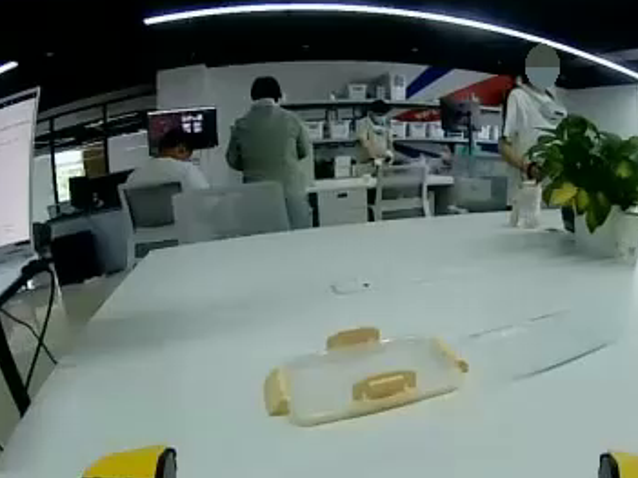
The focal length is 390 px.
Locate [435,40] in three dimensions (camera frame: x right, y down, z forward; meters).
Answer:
(1.898, -3.596, 6.005)

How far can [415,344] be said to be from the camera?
1.389 ft

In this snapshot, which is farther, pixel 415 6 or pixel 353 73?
pixel 353 73

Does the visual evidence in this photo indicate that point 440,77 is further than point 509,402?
Yes

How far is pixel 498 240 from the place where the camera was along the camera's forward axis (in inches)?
36.48

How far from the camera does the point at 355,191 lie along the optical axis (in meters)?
3.253

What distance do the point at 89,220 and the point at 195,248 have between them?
411.3cm

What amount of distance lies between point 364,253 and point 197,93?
6.064 m

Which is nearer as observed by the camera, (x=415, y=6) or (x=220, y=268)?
(x=220, y=268)

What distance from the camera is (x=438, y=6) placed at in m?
4.306

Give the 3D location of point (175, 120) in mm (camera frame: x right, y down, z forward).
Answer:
(-1337, -1081, 3239)

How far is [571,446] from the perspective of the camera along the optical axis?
22.5 centimetres

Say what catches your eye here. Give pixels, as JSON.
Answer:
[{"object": "clear food container", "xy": [362, 375]}]

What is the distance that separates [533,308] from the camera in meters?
0.497

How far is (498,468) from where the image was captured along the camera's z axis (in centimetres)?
22.5

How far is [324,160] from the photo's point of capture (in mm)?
6091

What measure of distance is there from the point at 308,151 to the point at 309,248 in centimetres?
190.8

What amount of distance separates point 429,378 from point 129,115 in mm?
6771
